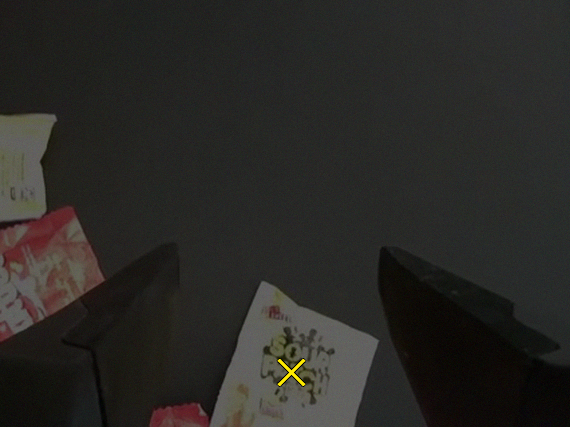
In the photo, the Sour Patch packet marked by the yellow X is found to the right of the gripper.
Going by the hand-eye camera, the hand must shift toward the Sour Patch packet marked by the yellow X down.
